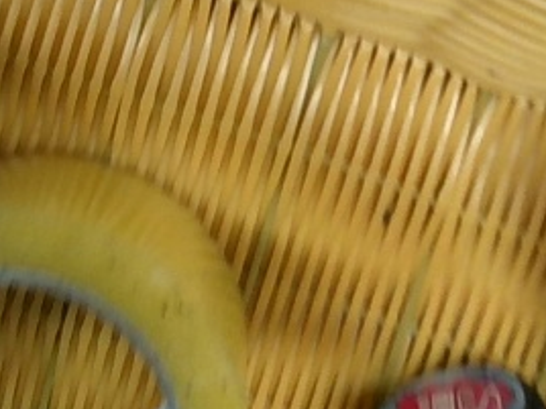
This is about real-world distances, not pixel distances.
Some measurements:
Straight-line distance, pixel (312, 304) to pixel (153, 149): 2.5 in.
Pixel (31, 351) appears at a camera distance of 9.2 in.
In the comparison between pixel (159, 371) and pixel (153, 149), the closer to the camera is pixel (159, 371).
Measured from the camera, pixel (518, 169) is 8.5 in away.
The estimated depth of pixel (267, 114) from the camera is 8.3 in.
